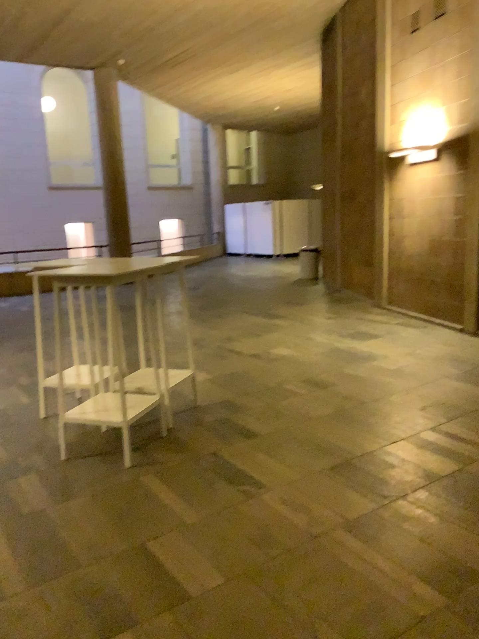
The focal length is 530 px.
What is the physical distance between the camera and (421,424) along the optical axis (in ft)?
11.9

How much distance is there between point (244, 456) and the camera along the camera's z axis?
10.7ft

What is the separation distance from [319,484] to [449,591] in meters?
0.94

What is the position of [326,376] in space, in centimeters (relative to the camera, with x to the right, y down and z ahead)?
(79, 58, 473)

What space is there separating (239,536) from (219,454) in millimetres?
880

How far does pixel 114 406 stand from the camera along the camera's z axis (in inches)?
135

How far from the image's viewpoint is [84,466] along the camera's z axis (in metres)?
3.20

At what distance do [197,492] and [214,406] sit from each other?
1299 mm

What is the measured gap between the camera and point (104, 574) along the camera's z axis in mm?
2213

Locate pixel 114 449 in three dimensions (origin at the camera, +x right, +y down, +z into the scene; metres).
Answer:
(-0.81, 0.89, 3.45)

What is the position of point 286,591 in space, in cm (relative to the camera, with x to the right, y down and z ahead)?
(19, 109, 207)

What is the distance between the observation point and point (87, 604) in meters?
2.04

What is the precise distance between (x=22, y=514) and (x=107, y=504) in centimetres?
42

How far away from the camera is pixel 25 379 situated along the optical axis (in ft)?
16.1

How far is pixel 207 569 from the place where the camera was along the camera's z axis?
7.29 feet

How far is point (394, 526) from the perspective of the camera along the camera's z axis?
2.46 metres

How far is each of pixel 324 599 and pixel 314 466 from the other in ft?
3.57
